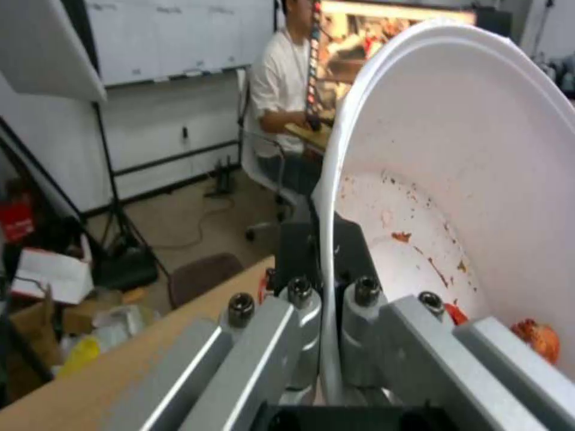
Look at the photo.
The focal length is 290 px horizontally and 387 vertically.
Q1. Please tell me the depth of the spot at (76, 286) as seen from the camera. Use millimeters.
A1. It's about 1460 mm away.

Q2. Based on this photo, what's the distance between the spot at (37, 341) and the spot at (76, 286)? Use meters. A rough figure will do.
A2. Best guess: 0.26 m.

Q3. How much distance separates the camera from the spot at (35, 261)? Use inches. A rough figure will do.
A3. Approximately 54 in.

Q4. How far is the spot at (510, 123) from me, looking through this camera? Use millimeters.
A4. 201 mm or so.

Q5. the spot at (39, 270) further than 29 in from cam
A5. yes

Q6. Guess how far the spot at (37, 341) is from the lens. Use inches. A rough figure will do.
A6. It's roughly 49 in from the lens.

